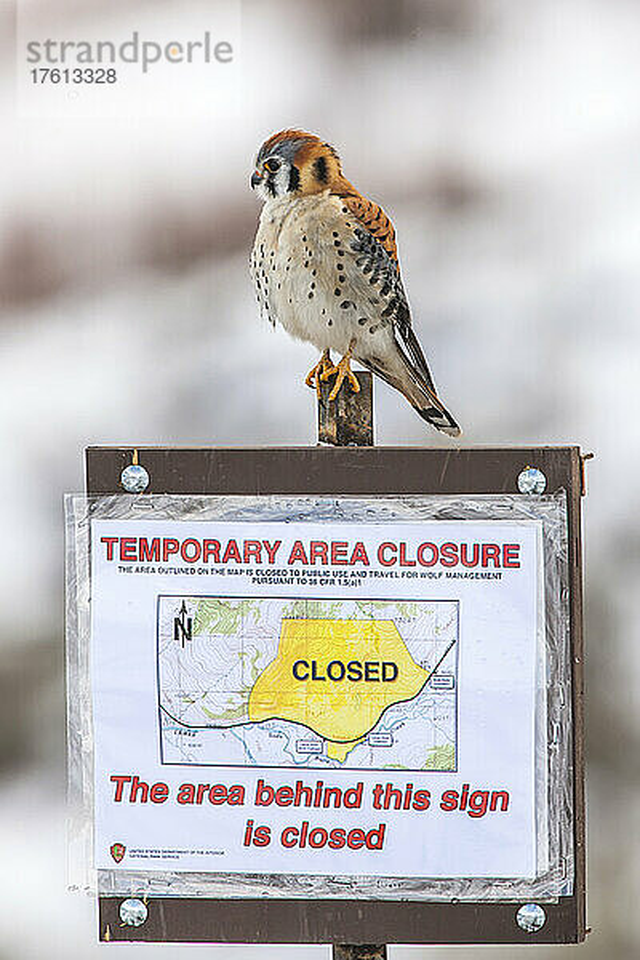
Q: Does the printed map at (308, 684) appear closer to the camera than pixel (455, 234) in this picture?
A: Yes.
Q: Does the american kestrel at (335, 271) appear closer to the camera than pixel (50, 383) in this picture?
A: Yes.
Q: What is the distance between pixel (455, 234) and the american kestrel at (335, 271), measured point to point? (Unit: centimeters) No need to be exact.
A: 37
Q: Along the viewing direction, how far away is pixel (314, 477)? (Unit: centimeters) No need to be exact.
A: 123
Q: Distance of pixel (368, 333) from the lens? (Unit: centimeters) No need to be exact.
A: 129
